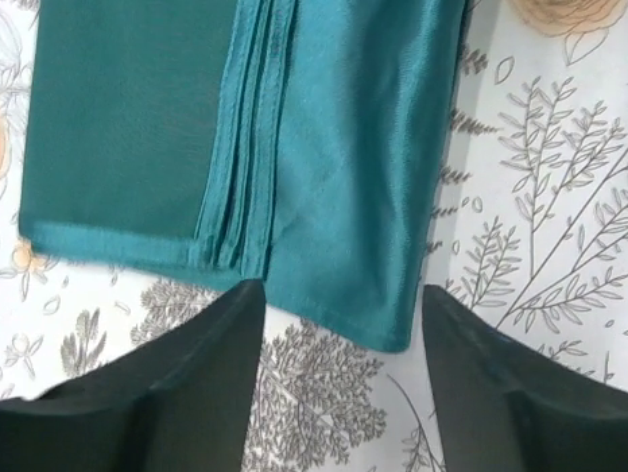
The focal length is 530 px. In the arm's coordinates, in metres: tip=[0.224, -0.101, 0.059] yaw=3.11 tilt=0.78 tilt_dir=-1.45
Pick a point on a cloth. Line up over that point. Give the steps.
Cloth: at (244, 72)
Spot straight below the gripper: (357, 272)
Error right in the image ≈ -0.039 m
Error up in the image ≈ 0.069 m
Image right, in the arm's axes = (cos(yaw), sin(yaw)) = (cos(3.11), sin(3.11)) = (-1.000, 0.032)
Image up, in the arm's axes = (-sin(yaw), cos(yaw)) = (-0.032, -1.000)
Move = error right * image right + error up * image up = -0.039 * (-1.000, 0.032) + 0.069 * (-0.032, -1.000) = (0.037, -0.070) m
Target = tip + move = (0.224, -0.101) + (0.037, -0.070) = (0.261, -0.171) m
Distance to move = sqrt(0.037^2 + (-0.070)^2) = 0.079 m
Lined up before the move (within 0.02 m)? 0.079 >= 0.02, so no
